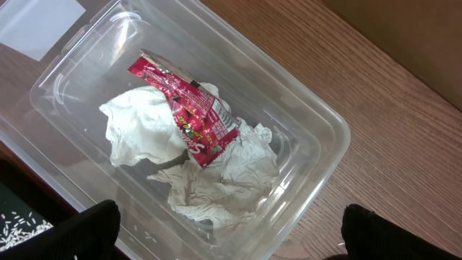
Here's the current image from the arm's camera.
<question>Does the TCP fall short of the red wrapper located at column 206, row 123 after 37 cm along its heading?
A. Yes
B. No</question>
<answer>B. No</answer>
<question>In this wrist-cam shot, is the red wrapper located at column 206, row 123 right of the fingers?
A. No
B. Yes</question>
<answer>A. No</answer>
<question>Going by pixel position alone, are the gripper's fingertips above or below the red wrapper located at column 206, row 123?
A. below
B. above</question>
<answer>A. below</answer>
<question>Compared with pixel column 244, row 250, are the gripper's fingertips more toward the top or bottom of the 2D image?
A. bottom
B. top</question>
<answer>B. top</answer>
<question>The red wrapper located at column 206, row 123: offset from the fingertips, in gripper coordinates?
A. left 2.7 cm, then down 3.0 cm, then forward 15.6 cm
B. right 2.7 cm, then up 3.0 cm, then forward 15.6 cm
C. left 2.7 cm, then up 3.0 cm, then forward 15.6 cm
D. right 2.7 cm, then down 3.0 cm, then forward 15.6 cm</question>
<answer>A. left 2.7 cm, then down 3.0 cm, then forward 15.6 cm</answer>
